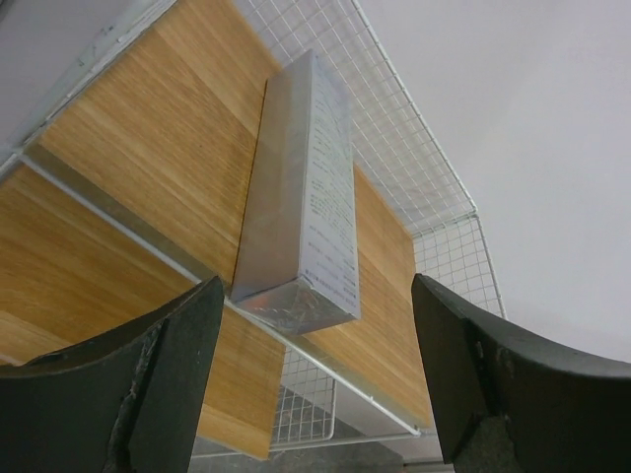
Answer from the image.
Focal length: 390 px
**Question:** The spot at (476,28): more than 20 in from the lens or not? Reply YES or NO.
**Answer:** NO

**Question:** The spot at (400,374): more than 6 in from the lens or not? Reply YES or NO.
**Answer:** YES

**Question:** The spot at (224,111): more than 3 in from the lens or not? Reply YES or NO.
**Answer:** YES

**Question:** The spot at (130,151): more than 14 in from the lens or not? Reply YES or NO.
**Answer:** NO

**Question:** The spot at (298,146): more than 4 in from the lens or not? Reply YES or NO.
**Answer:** YES

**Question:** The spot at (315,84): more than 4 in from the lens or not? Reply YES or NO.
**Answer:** YES

